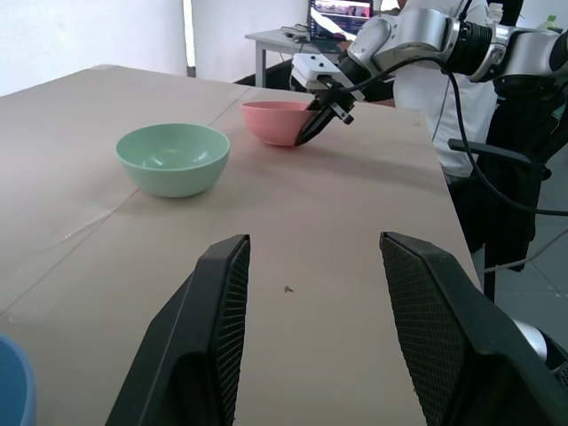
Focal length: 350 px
The surface at x=415, y=50 has a depth from the camera of 41.9 cm.
Relative to the camera, the surface at x=225, y=390 sits at a depth of 6.6 cm.
The extra depth of the surface at x=395, y=153 over the surface at x=96, y=207 is 17.2 cm.
The vector from the surface at x=150, y=195 to the surface at x=192, y=297 has a length of 37.7 cm.
